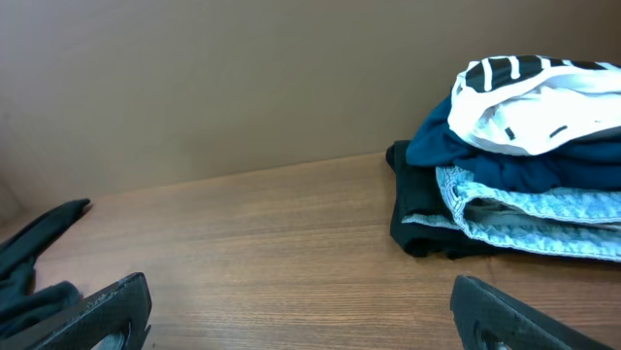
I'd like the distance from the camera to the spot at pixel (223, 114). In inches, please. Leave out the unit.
25
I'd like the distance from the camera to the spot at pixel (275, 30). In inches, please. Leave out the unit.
21
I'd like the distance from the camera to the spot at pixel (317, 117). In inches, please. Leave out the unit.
23
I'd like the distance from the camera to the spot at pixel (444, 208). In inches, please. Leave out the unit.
14
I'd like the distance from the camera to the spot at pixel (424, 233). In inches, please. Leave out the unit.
13
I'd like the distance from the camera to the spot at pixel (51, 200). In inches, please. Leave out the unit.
34
